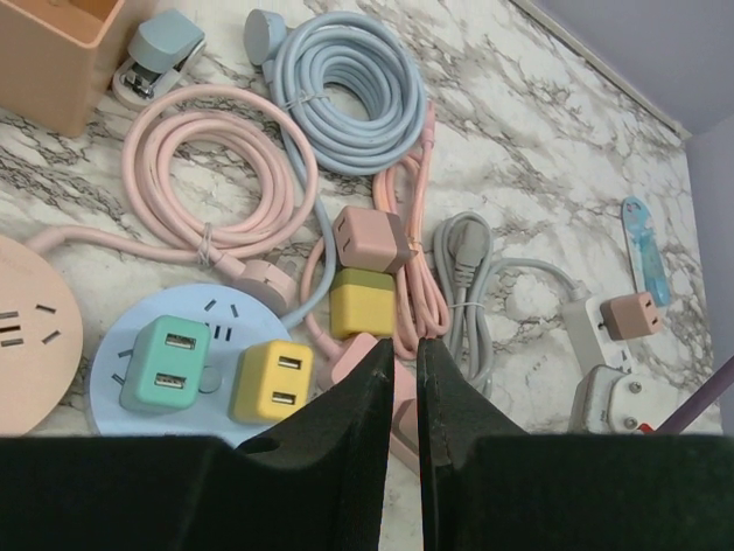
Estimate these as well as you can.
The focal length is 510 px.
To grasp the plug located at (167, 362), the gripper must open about 0.033 metres.
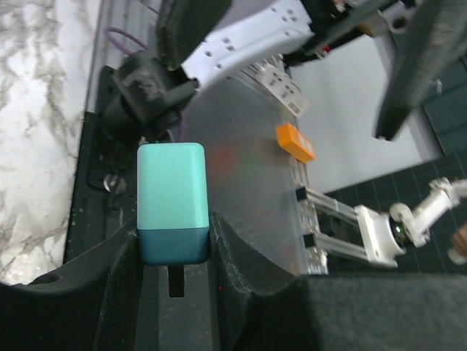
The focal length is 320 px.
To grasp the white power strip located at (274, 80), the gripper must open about 0.058 metres.
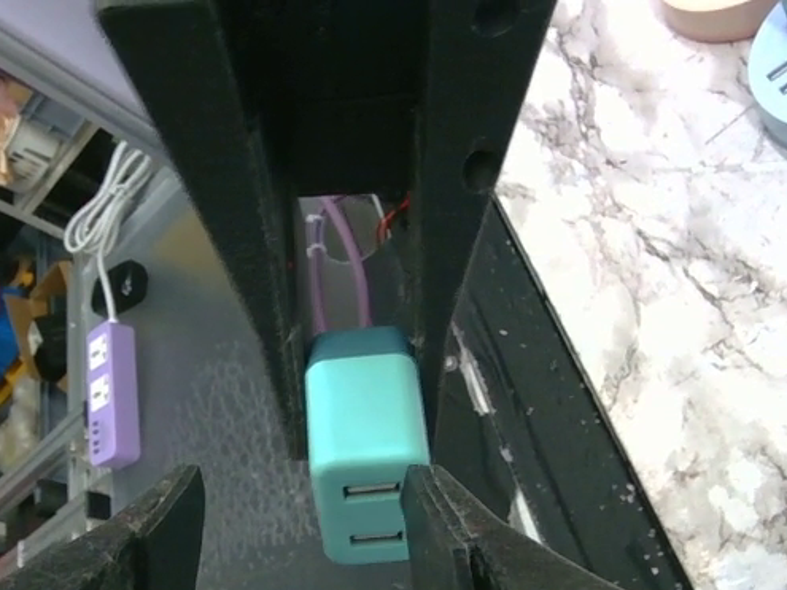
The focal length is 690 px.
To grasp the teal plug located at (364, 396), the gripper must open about 0.026 metres.
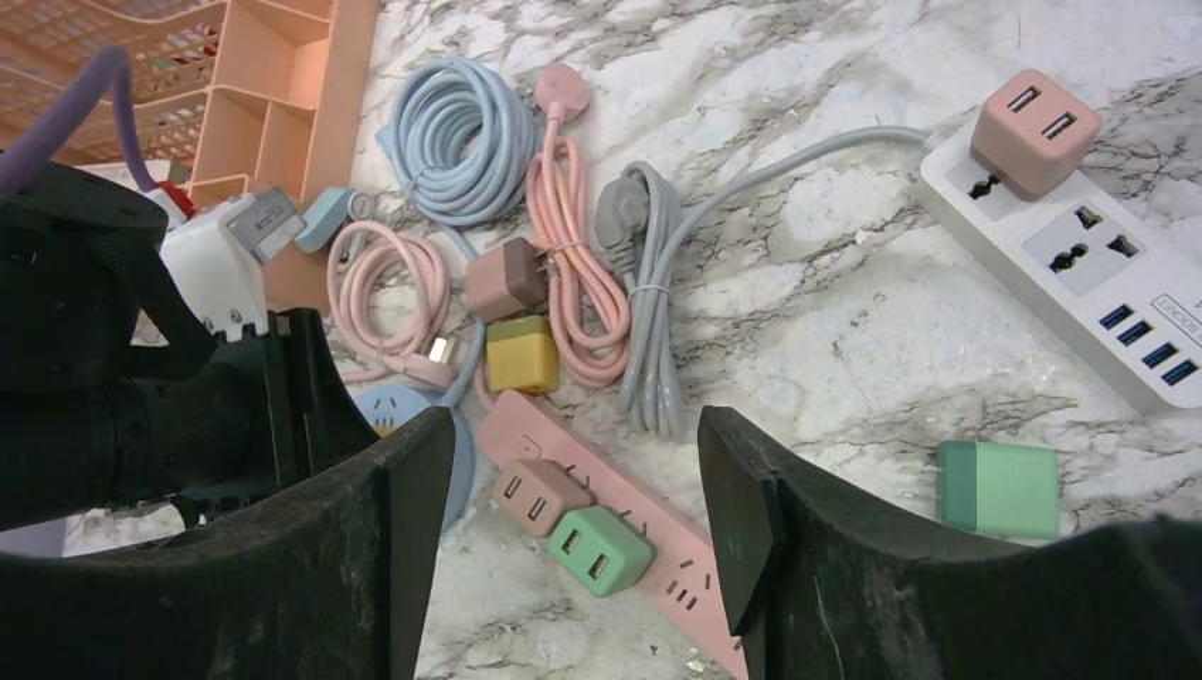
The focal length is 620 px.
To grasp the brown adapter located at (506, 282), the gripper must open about 0.049 metres.
